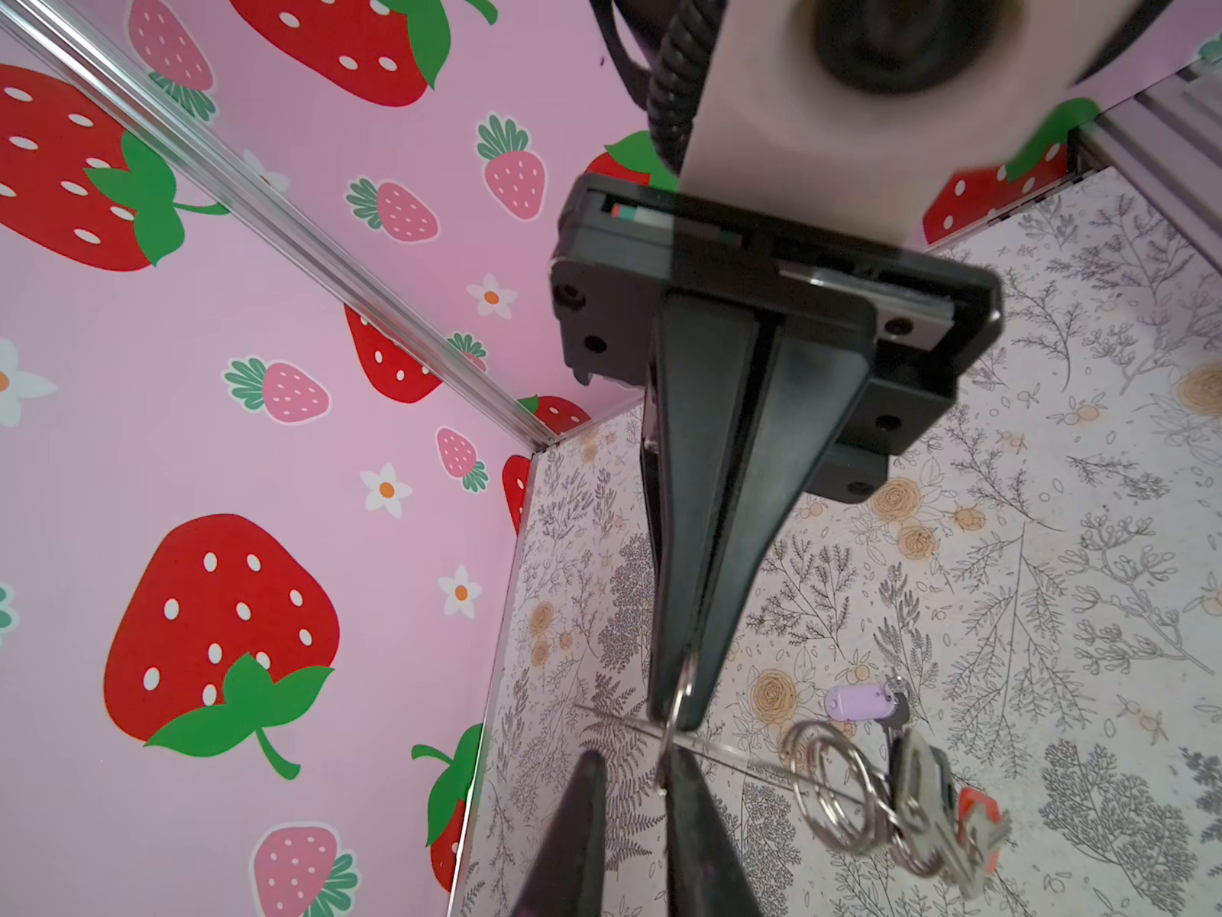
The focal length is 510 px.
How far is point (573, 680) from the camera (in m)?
0.543
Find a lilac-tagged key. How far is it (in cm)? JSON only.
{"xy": [855, 701], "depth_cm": 37.3}
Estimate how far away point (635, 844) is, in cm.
42.1
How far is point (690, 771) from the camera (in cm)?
8.6
